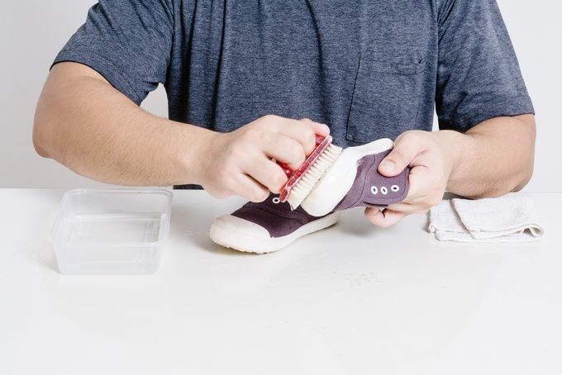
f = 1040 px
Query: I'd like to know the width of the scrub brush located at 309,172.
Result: About 0.05 m across.
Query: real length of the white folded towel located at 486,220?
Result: Best guess, 0.14 m.
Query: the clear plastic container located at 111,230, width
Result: Approximately 0.15 m.
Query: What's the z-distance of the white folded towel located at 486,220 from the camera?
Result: The camera is 1.38 m from the white folded towel located at 486,220.
